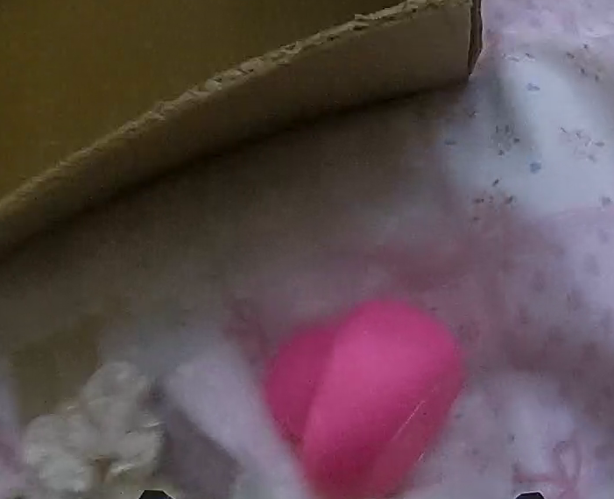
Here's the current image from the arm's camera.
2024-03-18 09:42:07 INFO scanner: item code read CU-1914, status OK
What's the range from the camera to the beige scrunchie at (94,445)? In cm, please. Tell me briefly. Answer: Around 13.2 cm.
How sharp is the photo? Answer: It is soft and blurry, especially in the lower part.
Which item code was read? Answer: CU-1914
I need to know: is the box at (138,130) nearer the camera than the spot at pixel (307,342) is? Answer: Yes
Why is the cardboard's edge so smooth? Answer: It isn't; the edge is rough.
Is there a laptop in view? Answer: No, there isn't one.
